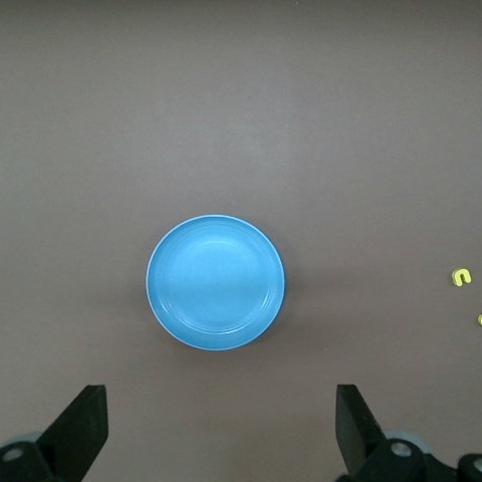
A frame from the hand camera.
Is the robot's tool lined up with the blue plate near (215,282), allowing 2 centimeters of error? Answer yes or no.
no

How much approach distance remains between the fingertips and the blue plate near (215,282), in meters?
About 0.412 meters, forward only.

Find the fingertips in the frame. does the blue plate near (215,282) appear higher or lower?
The blue plate near (215,282) is higher in the frame.

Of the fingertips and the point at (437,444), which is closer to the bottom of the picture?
The point at (437,444) is nearer the bottom of the picture than the fingertips.

